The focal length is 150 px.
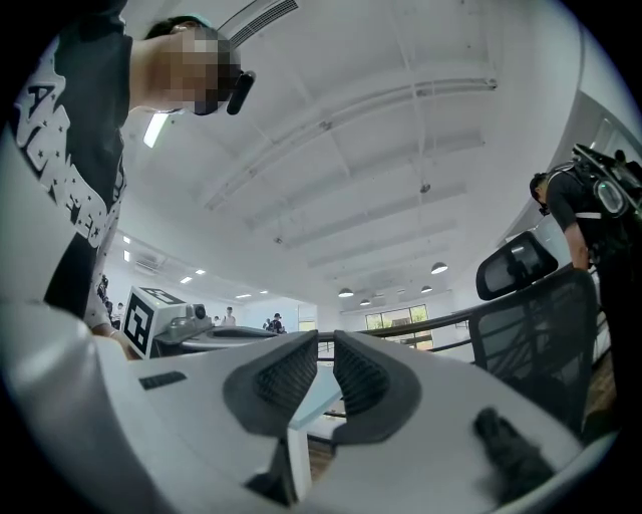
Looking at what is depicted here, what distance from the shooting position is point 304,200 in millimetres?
3165

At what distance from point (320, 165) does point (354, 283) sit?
5146mm

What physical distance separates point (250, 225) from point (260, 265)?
1.141 m

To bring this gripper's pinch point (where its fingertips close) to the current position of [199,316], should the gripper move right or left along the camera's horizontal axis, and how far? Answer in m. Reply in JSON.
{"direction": "left", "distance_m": 0.171}

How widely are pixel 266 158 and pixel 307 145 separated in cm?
67.9

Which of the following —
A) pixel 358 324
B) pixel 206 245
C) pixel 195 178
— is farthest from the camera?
pixel 358 324

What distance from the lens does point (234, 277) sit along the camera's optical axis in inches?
128.82

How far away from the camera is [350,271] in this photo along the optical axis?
20.602 feet

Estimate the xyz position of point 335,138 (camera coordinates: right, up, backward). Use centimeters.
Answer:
(17.9, 188.7, -206.0)

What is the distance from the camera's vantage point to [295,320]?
574.5 cm

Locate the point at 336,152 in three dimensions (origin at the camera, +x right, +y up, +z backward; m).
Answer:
(0.204, 1.738, -2.238)

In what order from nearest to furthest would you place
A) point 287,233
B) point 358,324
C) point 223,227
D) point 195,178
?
point 195,178, point 223,227, point 287,233, point 358,324

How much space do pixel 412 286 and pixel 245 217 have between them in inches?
271.20

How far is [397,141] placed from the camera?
2.072 meters

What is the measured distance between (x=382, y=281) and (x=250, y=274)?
5.145 m

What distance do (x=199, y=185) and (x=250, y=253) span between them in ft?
6.716

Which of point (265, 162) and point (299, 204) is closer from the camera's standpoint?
point (265, 162)

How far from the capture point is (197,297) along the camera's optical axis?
513.6 cm

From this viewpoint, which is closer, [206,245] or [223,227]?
[206,245]

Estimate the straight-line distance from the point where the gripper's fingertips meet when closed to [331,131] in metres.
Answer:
2.476

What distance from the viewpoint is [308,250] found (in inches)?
204.55

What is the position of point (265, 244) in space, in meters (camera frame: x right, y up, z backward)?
(-1.748, 0.339, -4.302)

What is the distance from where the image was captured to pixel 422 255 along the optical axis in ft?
17.581

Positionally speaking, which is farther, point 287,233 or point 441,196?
point 287,233

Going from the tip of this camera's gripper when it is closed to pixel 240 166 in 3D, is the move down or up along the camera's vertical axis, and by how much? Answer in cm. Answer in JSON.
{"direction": "up", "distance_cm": 157.6}

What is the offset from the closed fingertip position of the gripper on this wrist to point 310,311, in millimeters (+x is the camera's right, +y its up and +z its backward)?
(-558, -2228, -5837)

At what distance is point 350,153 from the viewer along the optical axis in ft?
7.626
